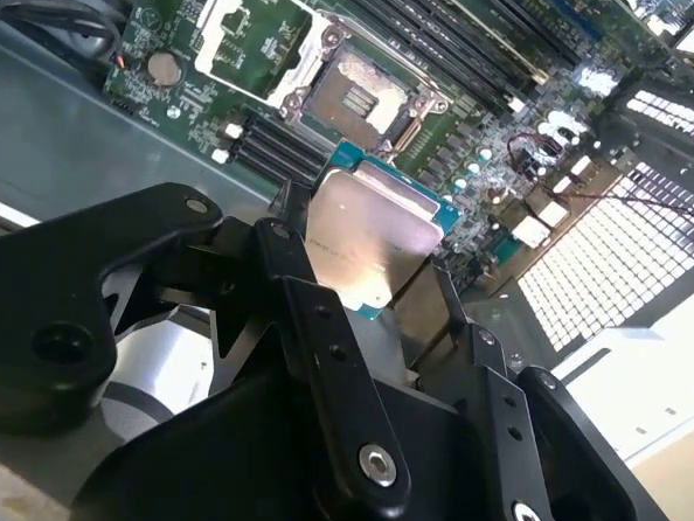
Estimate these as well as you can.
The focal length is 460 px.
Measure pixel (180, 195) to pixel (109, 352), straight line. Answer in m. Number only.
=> 0.05
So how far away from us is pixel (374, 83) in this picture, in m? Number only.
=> 0.30
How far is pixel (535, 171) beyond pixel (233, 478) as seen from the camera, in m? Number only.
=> 0.27
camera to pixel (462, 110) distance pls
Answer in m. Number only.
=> 0.31
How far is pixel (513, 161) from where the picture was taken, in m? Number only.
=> 0.33
